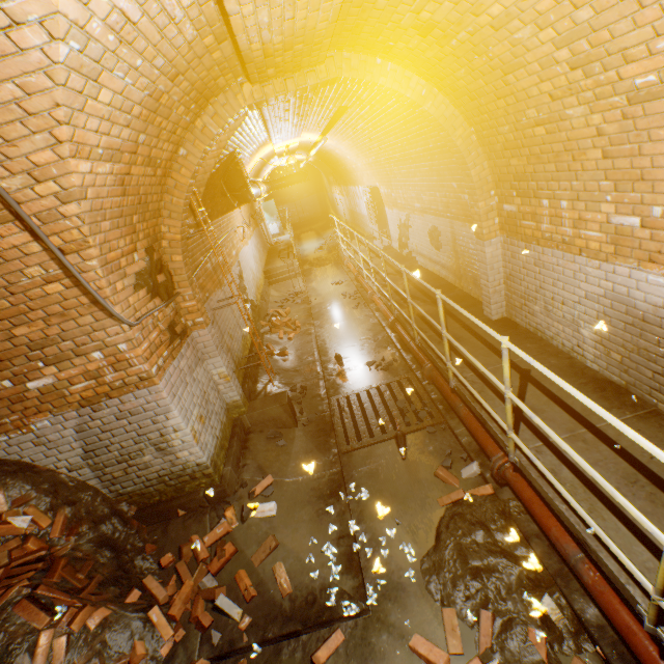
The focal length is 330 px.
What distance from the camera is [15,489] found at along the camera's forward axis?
346 centimetres

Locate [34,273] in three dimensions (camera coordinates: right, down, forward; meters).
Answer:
(-2.38, -0.47, 2.66)

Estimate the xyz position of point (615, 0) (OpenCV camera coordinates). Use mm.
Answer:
(1585, -1852, 1854)

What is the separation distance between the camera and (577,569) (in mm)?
2625

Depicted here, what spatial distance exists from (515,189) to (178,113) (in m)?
3.74

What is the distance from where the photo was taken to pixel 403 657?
9.24 feet

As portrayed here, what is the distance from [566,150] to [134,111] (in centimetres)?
363

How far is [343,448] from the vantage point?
5.01 meters

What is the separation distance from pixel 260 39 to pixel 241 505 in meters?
4.67

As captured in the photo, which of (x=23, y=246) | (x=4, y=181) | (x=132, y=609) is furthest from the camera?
(x=132, y=609)

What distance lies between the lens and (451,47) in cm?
299

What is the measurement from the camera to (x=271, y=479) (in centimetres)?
425

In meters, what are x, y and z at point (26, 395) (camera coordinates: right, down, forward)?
(-3.08, 0.64, 3.34)

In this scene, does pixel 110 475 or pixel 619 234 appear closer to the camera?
pixel 619 234

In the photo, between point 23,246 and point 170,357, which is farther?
point 170,357

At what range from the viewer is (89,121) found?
6.72ft

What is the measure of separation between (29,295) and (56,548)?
2.66 meters

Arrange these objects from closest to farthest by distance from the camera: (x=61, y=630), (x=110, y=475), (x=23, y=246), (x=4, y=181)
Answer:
1. (x=4, y=181)
2. (x=23, y=246)
3. (x=61, y=630)
4. (x=110, y=475)

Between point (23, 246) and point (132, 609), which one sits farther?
point (132, 609)

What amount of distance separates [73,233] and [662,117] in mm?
4158

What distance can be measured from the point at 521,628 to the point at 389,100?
20.4 feet

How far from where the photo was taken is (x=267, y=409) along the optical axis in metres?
5.32

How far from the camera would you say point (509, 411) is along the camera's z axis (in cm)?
286
